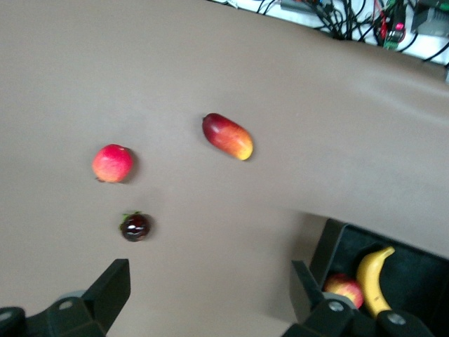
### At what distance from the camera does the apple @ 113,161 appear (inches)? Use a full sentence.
Relative to the camera, the apple @ 113,161 sits at a depth of 21.2 in.

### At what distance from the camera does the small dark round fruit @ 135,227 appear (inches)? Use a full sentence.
Relative to the camera, the small dark round fruit @ 135,227 sits at a depth of 22.1 in.

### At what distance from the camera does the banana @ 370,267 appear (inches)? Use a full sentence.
Relative to the camera, the banana @ 370,267 sits at a depth of 22.5 in.

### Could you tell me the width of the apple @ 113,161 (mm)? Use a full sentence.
A gripper closing on the apple @ 113,161 needs an opening of about 71 mm.

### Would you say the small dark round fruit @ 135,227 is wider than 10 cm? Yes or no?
No.

